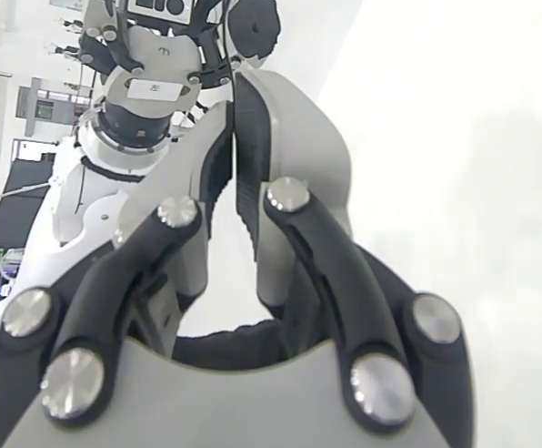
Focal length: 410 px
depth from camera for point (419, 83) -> 14.3 inches
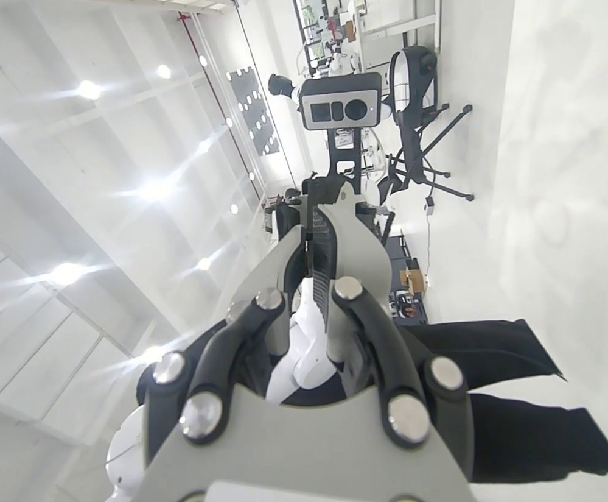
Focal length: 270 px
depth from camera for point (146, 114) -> 169.0 inches
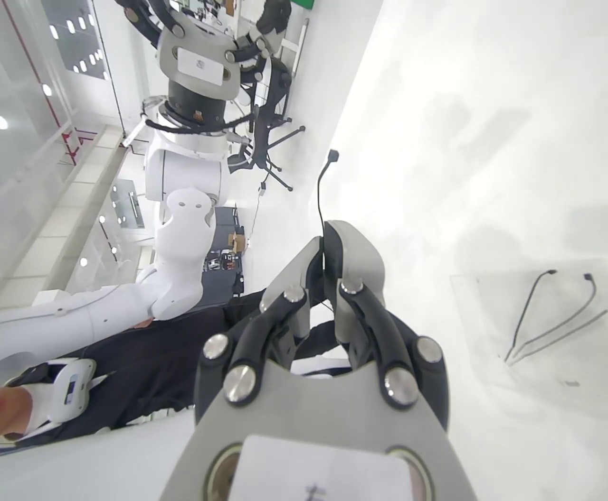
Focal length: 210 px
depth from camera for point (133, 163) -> 216.3 inches
